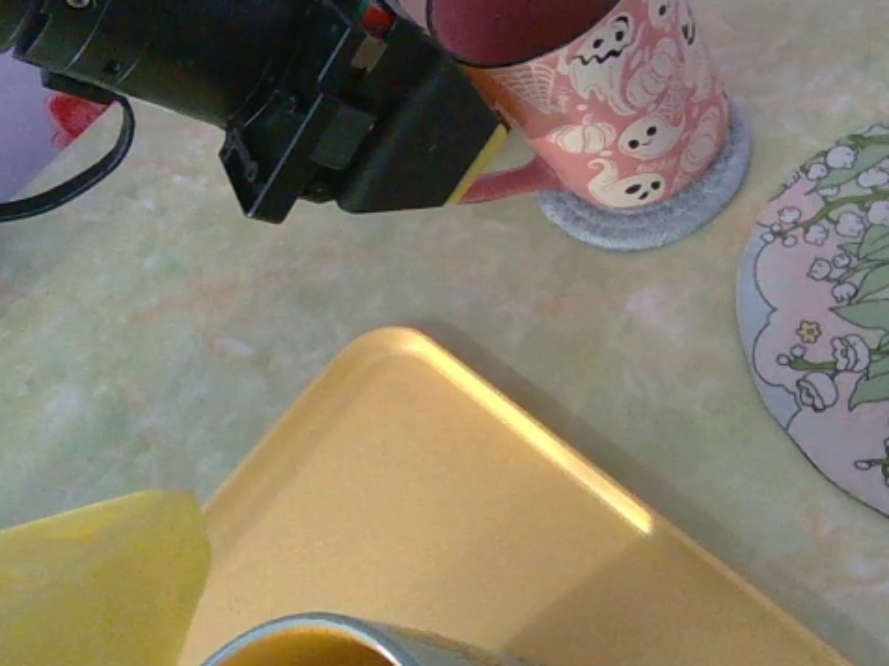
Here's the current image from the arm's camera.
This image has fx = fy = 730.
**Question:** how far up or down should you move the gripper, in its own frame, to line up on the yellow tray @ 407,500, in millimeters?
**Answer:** In the gripper's frame, the vertical correction needed to align with the yellow tray @ 407,500 is 149 mm down.

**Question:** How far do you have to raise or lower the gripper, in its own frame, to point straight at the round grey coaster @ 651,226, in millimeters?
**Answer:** In the gripper's own frame, the vertical correction needed to align with the round grey coaster @ 651,226 is 60 mm down.

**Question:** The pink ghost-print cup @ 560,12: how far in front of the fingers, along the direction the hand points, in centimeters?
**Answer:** The forward offset of the pink ghost-print cup @ 560,12 from the gripper's fingertips along the gripper's axis is 24.2 cm.

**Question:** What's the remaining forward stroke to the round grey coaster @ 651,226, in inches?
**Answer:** The forward distance from the fingertips along the gripper's axis to the round grey coaster @ 651,226 is 8.8 in.

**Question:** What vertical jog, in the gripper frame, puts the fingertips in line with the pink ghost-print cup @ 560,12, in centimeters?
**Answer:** In the gripper frame, the vertical correction needed to align with the pink ghost-print cup @ 560,12 is 2.9 cm up.

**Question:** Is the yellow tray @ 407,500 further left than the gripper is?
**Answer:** Yes.

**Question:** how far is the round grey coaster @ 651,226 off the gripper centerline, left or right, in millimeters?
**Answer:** The left/right displacement of the round grey coaster @ 651,226 relative to the tool tip is 42 mm to the right.

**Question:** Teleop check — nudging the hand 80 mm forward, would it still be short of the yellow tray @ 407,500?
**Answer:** Yes.

